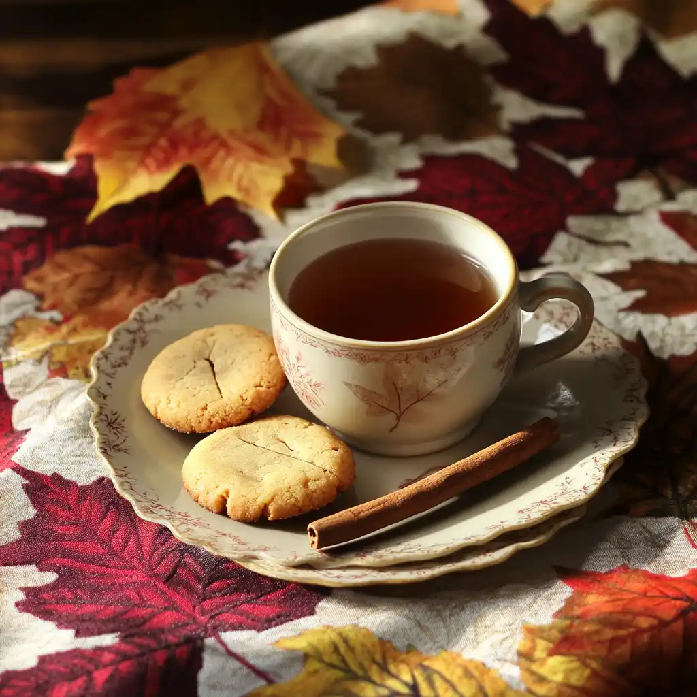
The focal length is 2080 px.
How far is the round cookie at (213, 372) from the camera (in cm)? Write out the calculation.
Edges: (141, 380), (286, 380)
Real size ≈ 5.4 cm
Size in the image = 286 − 141 = 145 px
Distance = focal length × real size / size in the image = 2080 × 5.4 / 145 = 77.5 cm
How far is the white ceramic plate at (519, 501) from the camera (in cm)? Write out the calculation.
Edges: (91, 365), (636, 442)
Real size ≈ 20.1 cm
Size in the image = √((636 − 91)² + (442 − 365)²) = 550 px
Distance = focal length × real size / size in the image = 2080 × 20.1 / 550 = 76.0 cm
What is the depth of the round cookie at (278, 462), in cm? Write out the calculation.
Edges: (186, 491), (350, 449)
Real size ≈ 6.0 cm
Size in the image = √((350 − 186)² + (491 − 449)²) = 169 px
Distance = focal length × real size / size in the image = 2080 × 6.0 / 169 = 73.8 cm
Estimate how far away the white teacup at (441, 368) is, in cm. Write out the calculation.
Edges: (270, 323), (592, 323)
Real size ≈ 11.6 cm
Size in the image = 592 − 270 = 322 px
Distance = focal length × real size / size in the image = 2080 × 11.6 / 322 = 74.9 cm
